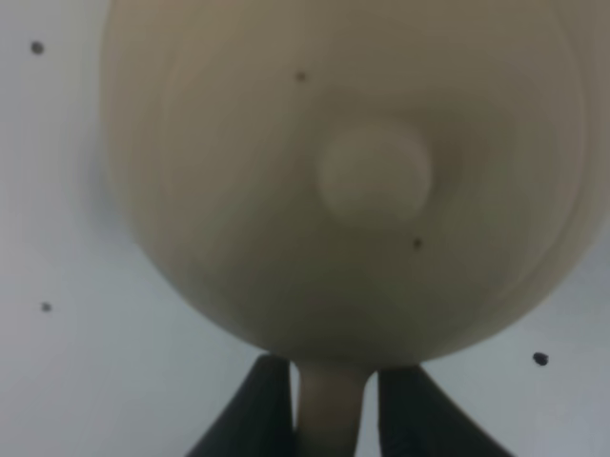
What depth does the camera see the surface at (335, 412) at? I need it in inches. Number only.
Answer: 3.8
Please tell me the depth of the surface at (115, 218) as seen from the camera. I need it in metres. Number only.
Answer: 0.153
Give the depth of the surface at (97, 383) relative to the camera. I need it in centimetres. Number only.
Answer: 17.0
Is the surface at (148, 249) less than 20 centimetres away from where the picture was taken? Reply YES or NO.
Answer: YES.
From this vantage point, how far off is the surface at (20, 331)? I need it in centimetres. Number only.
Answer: 16.5
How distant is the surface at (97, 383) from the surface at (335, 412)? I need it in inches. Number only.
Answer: 3.9
